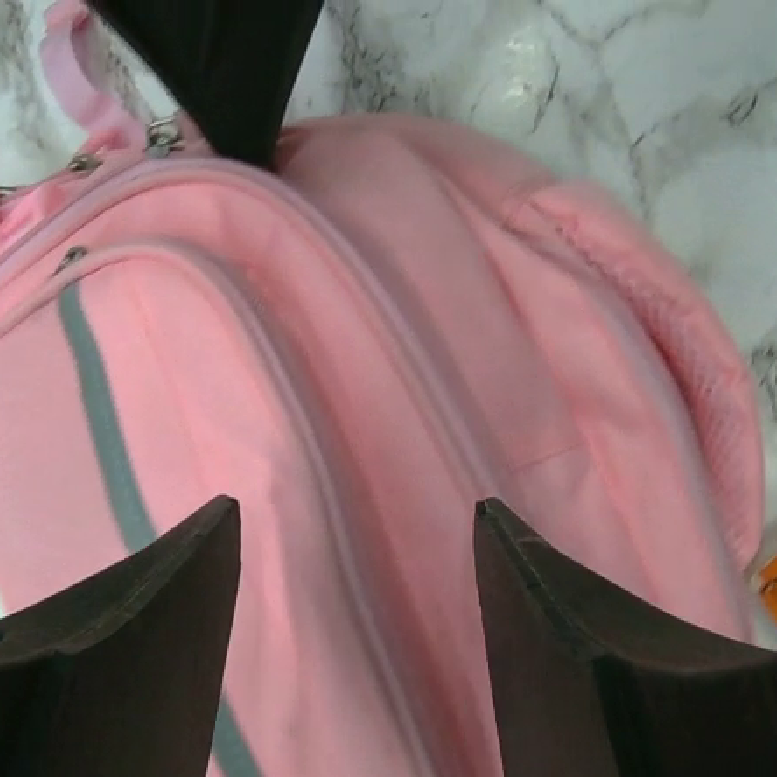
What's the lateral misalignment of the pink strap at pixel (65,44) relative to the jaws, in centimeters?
left 15 cm
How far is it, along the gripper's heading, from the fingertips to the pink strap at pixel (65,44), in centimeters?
28 cm
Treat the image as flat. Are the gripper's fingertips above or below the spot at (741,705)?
above
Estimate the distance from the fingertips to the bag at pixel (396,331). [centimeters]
5 cm
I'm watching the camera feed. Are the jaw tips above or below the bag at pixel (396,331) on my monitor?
below
